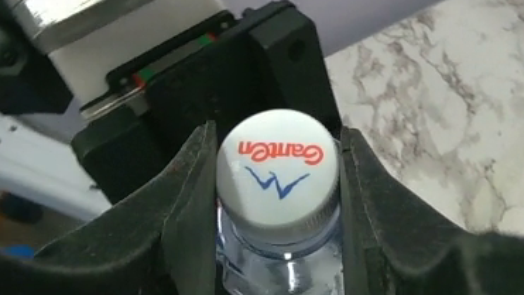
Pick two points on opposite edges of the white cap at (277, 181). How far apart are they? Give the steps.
Physical size ≈ 3.3 cm
Opposite edges: (277, 109), (277, 243)
Apparent size = 243 - 109 = 134 px
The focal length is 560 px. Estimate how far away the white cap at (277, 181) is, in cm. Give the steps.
Depth = focal length * physical size / apparent size = 560 * 3.3 / 134 = 13.8 cm
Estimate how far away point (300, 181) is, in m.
0.131
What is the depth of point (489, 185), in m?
0.548
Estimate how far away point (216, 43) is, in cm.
18.6
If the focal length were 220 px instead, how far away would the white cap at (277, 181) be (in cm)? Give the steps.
Depth = focal length * physical size / apparent size = 220 * 3.3 / 134 = 5.4 cm
